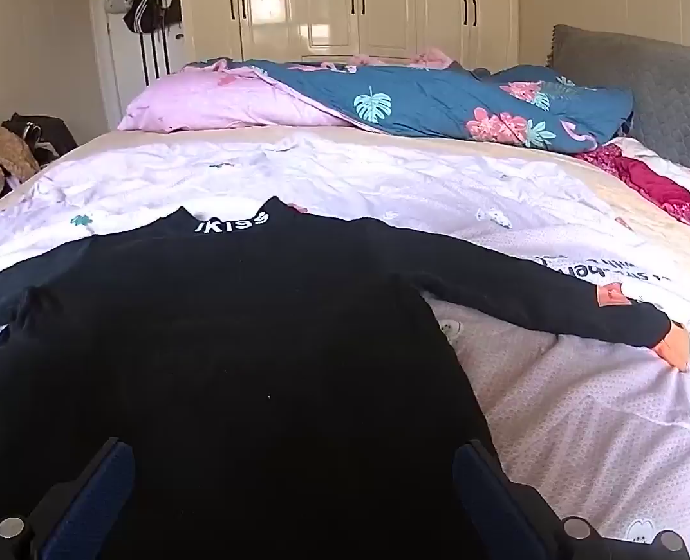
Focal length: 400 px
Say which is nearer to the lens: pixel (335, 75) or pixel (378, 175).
Of pixel (335, 75) and pixel (378, 175), the lower depth value goes to pixel (378, 175).
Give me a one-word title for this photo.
Laundry
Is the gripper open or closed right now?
open
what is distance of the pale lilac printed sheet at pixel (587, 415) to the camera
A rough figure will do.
The pale lilac printed sheet at pixel (587, 415) lies at roughly 224 mm from the camera.
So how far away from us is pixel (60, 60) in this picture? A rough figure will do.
Pixel (60, 60) sits 2079 mm from the camera.
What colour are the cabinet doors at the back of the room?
cream
